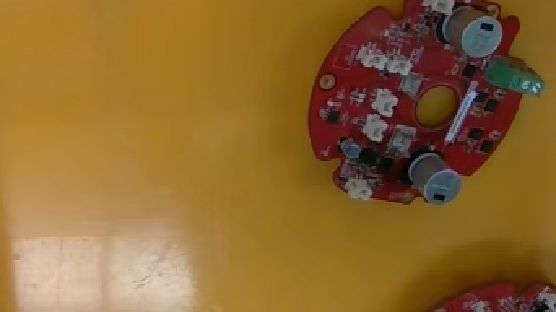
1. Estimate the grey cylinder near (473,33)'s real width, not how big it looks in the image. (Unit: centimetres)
My estimate is 2.0 centimetres.
